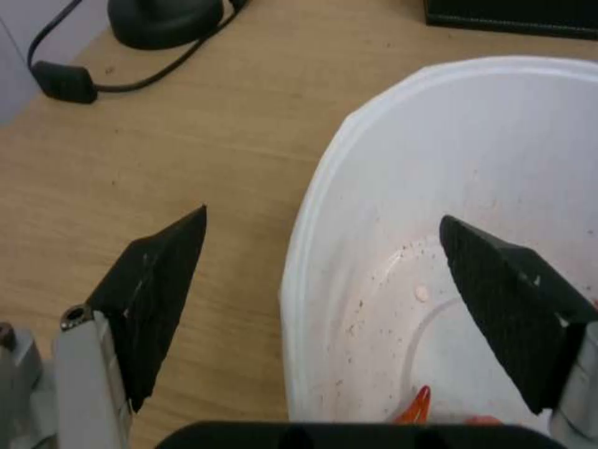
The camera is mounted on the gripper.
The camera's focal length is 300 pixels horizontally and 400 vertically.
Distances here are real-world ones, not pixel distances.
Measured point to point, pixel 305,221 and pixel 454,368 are 12 cm apart.
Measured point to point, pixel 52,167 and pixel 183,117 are 12 cm apart.
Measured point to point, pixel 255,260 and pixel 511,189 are 18 cm apart.
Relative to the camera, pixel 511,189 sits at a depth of 19 cm.
